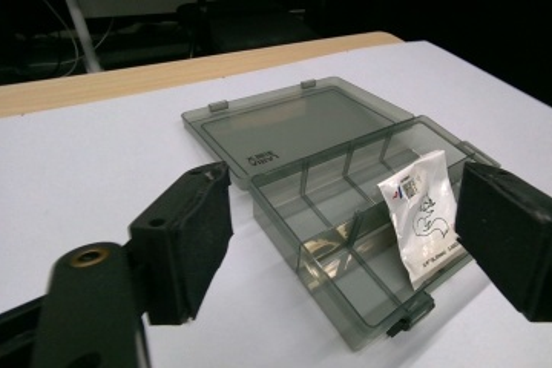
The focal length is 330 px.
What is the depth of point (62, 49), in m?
1.514
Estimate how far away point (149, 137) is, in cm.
30.6
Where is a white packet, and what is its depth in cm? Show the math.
Location: (417, 190)
Edge pixels: (409, 164), (441, 266)
Apparent size = sqrt((441 - 409)^2 + (266 - 164)^2) = 107 px
True size ≈ 7.9 cm
Depth = focal length * true size / apparent size = 330 * 7.9 / 107 = 24.4 cm
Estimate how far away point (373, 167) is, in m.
0.324
